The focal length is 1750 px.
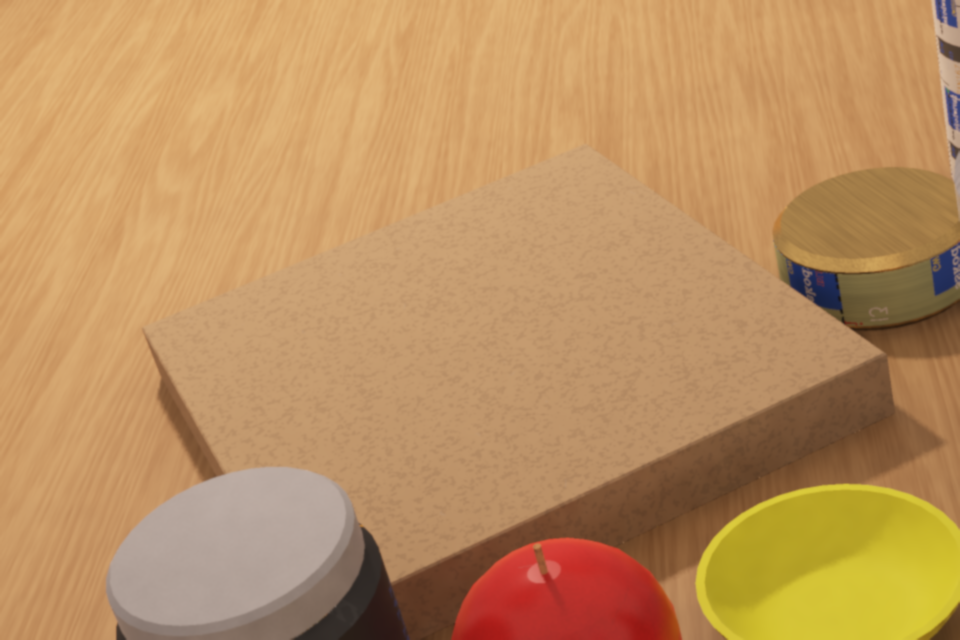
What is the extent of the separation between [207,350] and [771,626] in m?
0.311

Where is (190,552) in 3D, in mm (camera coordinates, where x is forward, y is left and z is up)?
(508, 84, -68)

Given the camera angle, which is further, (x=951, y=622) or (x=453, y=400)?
(x=453, y=400)

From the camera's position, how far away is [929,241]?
70.5cm

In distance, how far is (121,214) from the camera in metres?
1.006

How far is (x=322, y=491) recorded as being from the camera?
0.518m

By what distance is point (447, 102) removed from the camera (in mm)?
1032

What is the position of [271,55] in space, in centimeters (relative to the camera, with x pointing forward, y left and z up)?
(117.0, 14.0, 17.7)

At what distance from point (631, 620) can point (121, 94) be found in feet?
2.467

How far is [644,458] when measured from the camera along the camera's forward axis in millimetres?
637

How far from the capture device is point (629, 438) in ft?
2.131

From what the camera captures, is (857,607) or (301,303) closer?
(857,607)

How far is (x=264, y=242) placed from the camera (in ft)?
3.052

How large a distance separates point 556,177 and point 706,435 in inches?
9.48

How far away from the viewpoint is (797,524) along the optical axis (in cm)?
60.8

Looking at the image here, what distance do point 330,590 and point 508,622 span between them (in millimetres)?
63

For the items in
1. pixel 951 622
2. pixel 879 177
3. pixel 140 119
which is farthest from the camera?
pixel 140 119
